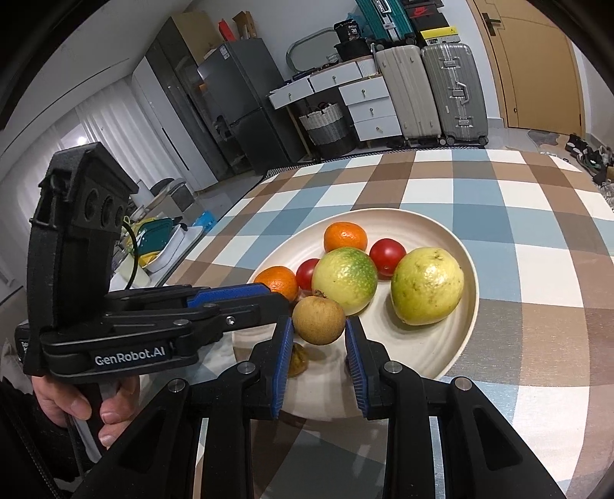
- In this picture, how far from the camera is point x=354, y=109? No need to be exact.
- 146 centimeters
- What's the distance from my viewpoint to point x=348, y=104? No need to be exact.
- 144 centimeters
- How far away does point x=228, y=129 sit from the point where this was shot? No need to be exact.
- 215 centimeters
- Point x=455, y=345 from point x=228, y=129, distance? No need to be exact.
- 278 centimeters
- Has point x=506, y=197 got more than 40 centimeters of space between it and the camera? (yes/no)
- No
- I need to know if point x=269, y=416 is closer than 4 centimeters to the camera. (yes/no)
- No
